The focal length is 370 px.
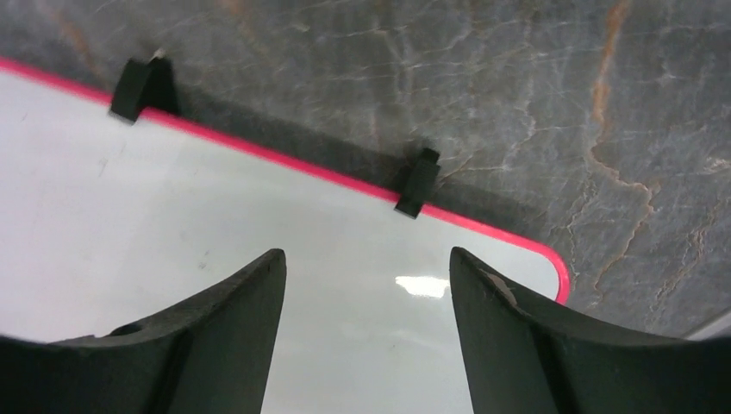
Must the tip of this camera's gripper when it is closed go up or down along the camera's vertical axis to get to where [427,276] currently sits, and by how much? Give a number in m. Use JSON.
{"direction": "down", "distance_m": 0.020}

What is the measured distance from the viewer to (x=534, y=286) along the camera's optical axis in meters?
0.21

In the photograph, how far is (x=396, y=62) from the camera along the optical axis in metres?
0.18

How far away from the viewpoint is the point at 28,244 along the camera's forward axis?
208 mm

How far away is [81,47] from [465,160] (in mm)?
223

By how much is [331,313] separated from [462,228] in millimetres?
89

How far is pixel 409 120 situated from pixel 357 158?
0.04 m

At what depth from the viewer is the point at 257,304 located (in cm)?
11.0

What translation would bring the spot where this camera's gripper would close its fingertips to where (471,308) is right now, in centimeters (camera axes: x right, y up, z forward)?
(3.2, -1.2, -3.7)

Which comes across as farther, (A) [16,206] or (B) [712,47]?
(A) [16,206]

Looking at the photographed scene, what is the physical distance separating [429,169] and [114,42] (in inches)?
7.18

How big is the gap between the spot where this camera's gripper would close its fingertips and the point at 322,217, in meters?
0.06

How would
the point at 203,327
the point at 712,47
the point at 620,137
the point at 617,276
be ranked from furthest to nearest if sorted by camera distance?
1. the point at 617,276
2. the point at 620,137
3. the point at 712,47
4. the point at 203,327

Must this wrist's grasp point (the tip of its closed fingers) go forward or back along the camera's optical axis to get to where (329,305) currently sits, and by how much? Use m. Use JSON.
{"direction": "forward", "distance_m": 0.065}

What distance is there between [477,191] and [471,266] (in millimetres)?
111

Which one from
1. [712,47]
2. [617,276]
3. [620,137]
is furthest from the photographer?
[617,276]

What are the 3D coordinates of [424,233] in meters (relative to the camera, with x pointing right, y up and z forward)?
(0.029, -0.014, 0.206)

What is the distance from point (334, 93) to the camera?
0.639ft

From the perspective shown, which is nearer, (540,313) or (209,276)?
(540,313)

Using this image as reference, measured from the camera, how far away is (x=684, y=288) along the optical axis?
0.804ft

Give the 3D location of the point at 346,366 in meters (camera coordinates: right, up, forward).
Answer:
(-0.015, -0.095, 0.222)

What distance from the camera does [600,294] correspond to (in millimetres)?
267

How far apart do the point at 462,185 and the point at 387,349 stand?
107 mm

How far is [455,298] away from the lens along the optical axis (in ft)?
0.44

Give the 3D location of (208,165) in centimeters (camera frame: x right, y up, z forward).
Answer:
(-8.7, 2.3, 19.7)

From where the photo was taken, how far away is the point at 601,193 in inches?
8.12

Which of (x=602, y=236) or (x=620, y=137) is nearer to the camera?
(x=620, y=137)
